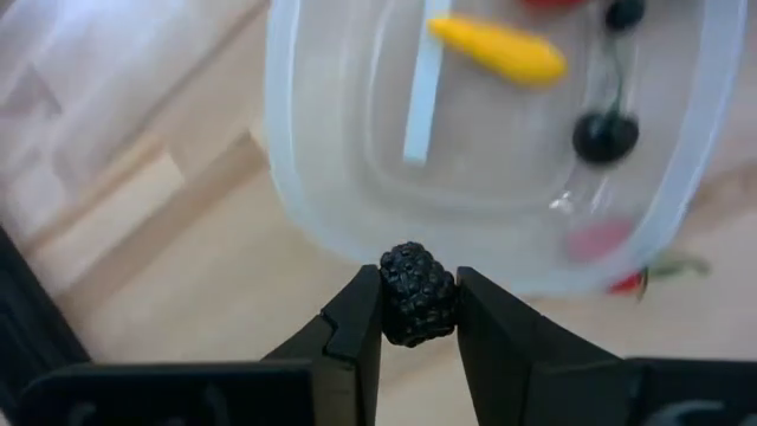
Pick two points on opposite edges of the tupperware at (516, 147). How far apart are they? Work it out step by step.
True size ≈ 23.2 cm
Opposite edges: (269, 147), (711, 147)
Size in pixels = 711 - 269 = 442 px
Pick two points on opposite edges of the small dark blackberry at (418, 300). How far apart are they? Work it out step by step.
True size ≈ 2.8 cm
Opposite edges: (415, 242), (421, 341)
Size in pixels = √((421 - 415)² + (341 - 242)²) = 99 px
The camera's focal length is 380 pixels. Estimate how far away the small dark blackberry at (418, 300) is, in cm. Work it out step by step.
Distance from the camera = focal length · true size / size in pixels = 380 · 2.8 / 99 = 10.7 cm
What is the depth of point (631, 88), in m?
0.188
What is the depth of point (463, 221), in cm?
20.9
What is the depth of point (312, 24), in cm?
21.2
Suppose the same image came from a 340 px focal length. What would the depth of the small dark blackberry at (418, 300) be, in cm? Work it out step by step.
Distance from the camera = focal length · true size / size in pixels = 340 · 2.8 / 99 = 9.6 cm
